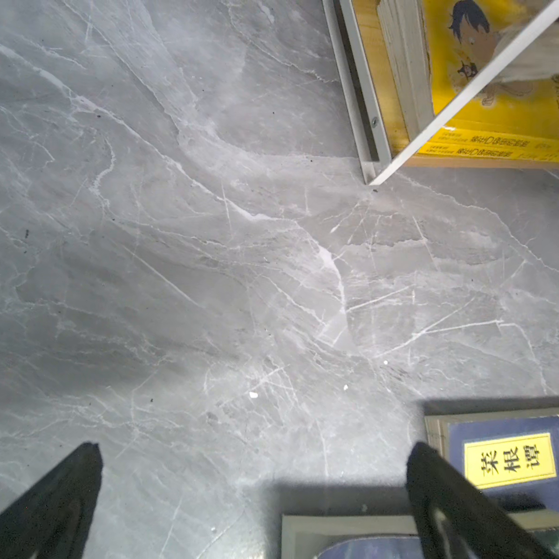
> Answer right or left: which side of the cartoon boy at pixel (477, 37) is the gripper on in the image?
left
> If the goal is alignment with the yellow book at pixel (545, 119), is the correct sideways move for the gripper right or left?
right
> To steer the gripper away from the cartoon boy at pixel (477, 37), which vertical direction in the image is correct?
down
